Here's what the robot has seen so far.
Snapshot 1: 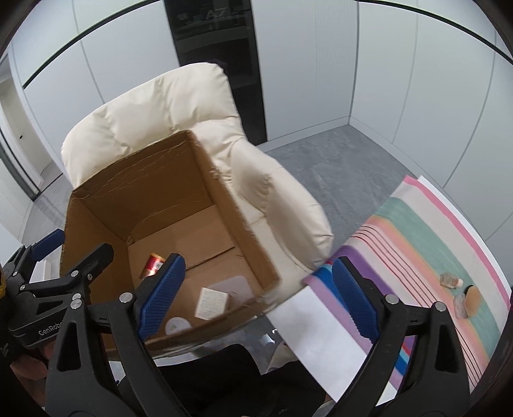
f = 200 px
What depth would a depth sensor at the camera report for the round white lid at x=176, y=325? Close to 28.7 centimeters.
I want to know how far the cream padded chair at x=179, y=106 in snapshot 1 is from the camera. 43.1 centimeters or so.
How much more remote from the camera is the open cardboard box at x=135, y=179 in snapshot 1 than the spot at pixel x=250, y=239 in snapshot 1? Depth difference is 12.9 centimeters.
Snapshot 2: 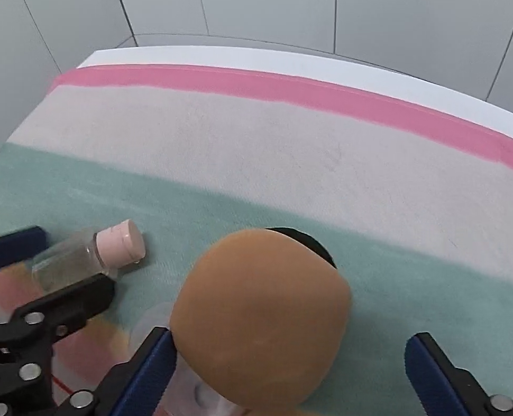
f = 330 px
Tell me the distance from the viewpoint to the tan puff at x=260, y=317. Its depth is about 9.7 centimeters.
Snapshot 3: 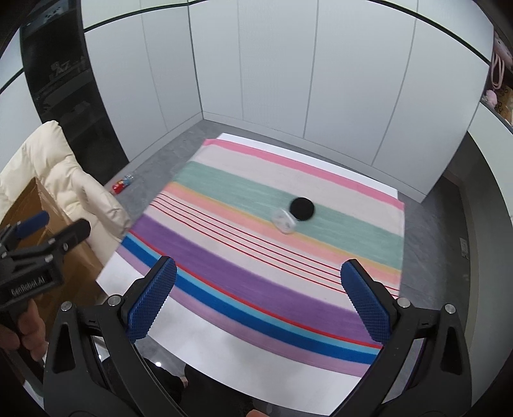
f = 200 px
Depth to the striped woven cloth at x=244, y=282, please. 30.9 centimeters or so.
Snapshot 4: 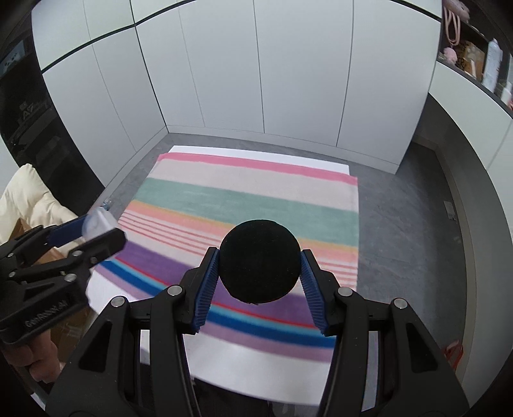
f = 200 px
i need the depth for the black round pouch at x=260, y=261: It's roughly 11.2 centimeters from the lens.
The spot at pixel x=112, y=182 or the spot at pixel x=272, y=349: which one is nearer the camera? It's the spot at pixel x=272, y=349.
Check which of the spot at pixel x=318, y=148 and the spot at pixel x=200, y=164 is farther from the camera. The spot at pixel x=318, y=148, by depth.
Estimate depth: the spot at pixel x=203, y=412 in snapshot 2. The spot at pixel x=203, y=412 in snapshot 2 sits about 10.6 centimeters away.
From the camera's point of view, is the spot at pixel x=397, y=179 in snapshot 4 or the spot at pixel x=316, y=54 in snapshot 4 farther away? That's the spot at pixel x=397, y=179 in snapshot 4.
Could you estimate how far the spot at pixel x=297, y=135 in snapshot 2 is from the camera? I'd say 18.5 centimeters.
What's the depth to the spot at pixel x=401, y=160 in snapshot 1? I'd say 104.0 centimeters.
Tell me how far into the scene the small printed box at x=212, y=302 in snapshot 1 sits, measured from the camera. The small printed box at x=212, y=302 in snapshot 1 sits about 25.9 centimeters away.
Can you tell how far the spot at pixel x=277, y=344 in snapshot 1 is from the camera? It's roughly 57.8 centimeters from the lens.
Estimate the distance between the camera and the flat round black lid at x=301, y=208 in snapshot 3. Roughly 39.0 centimeters.
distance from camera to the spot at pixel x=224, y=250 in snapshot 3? It's roughly 34.6 centimeters from the lens.
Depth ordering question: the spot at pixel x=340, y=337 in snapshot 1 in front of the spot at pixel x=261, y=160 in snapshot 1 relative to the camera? yes
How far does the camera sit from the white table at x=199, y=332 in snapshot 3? It's about 25.2 centimeters away.
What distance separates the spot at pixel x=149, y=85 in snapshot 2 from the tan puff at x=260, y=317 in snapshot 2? Close to 21.5 centimeters.
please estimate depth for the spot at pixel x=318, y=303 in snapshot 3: Its depth is about 28.1 centimeters.
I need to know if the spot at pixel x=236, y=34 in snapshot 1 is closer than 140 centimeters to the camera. yes
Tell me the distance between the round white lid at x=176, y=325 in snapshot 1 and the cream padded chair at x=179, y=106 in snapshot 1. Approximately 49.0 centimeters.
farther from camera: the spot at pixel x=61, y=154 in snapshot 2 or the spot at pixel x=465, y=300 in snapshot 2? Probably the spot at pixel x=61, y=154 in snapshot 2.
